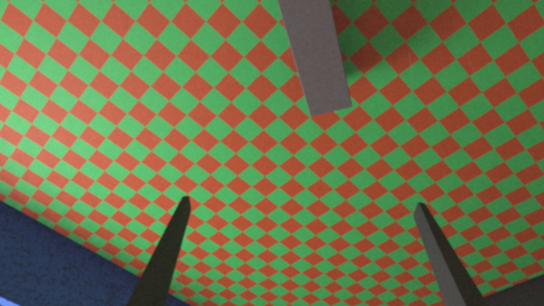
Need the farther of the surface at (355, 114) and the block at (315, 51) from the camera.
The surface at (355, 114)
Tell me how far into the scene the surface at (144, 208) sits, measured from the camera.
51.7 centimetres
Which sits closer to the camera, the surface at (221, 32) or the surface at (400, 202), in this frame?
The surface at (221, 32)
